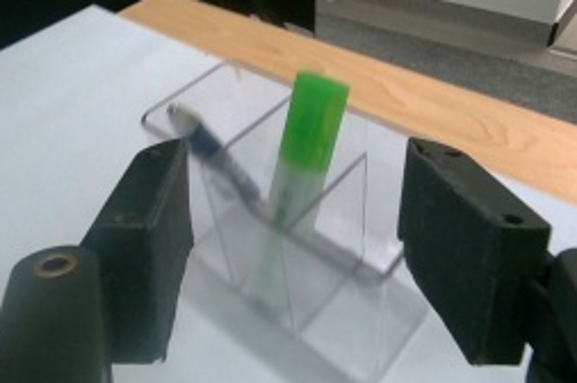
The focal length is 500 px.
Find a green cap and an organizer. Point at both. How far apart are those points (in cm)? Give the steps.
Green cap: at (318, 99), depth: about 20.8 cm
Organizer: at (315, 270), depth: about 18.3 cm
Gap in the image plane: about 6.6 cm
Depth gap = 20.8 - 18.3 = 2.5 cm
Total distance = sqrt(gap in the image plane^2 + depth gap^2) = sqrt(6.6^2 + 2.5^2) = 7.1 cm
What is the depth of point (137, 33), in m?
0.511
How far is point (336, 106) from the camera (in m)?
0.207
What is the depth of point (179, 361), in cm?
24.3
